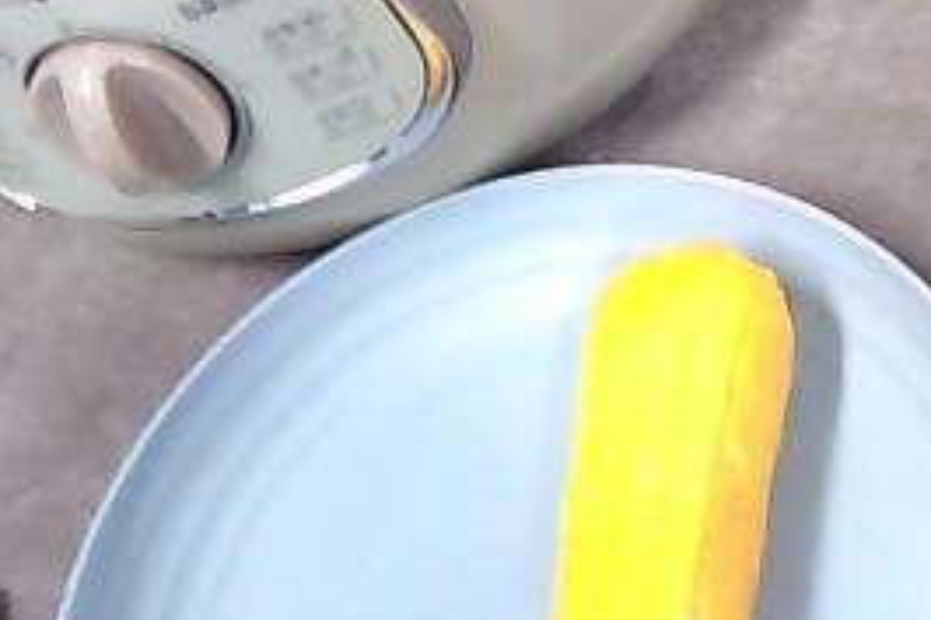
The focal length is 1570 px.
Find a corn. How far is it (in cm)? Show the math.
Position in the image: (687, 348)
Edge pixels: (557, 584), (751, 610)
Apparent size = √((751 − 557)² + (610 − 584)²) = 196 px
True size ≈ 3.5 cm
Depth = focal length × true size ÷ apparent size = 1570 × 3.5 ÷ 196 = 28.0 cm
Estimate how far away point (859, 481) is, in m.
0.309
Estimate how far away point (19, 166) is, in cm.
33.8
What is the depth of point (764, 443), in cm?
29.9
